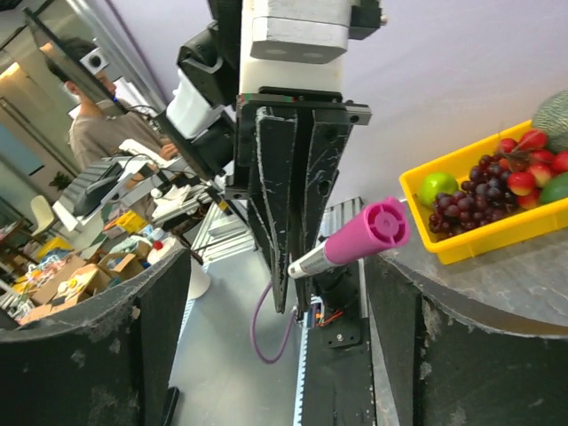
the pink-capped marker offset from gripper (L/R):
2.4cm right
